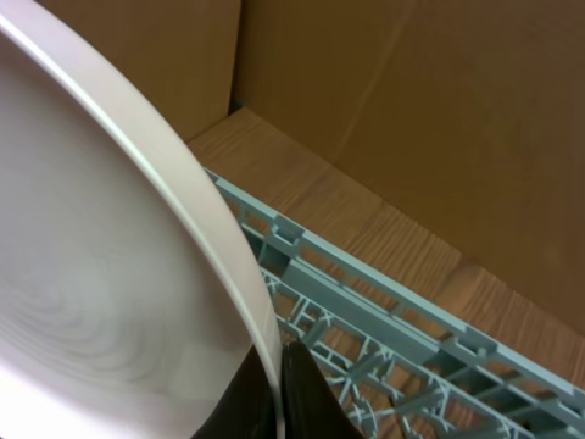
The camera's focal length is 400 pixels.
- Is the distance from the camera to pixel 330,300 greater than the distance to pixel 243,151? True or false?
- False
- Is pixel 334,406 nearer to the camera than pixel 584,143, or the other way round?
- Pixel 334,406
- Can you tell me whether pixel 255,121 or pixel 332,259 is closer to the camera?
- Pixel 332,259
